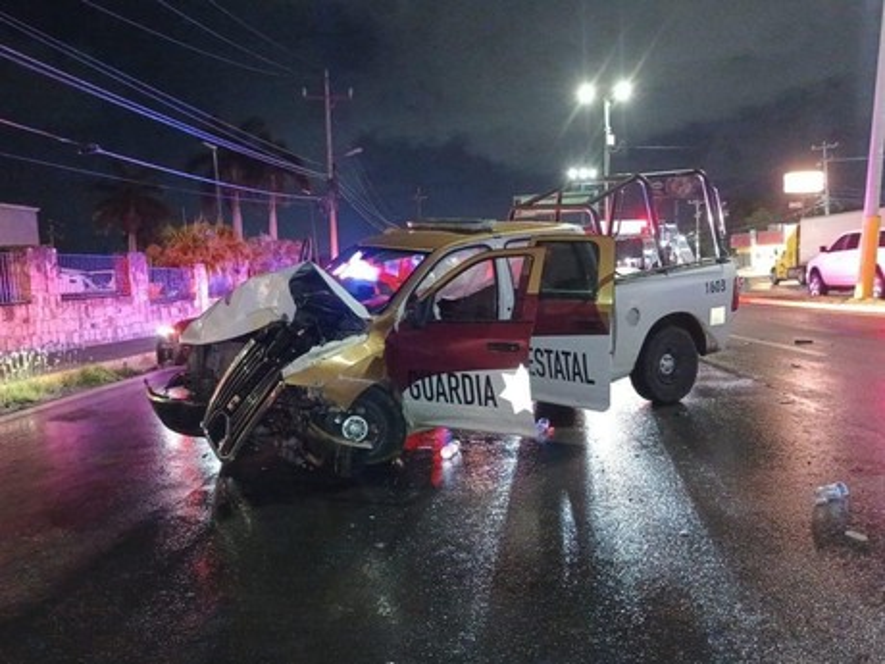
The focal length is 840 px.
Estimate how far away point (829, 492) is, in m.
5.684
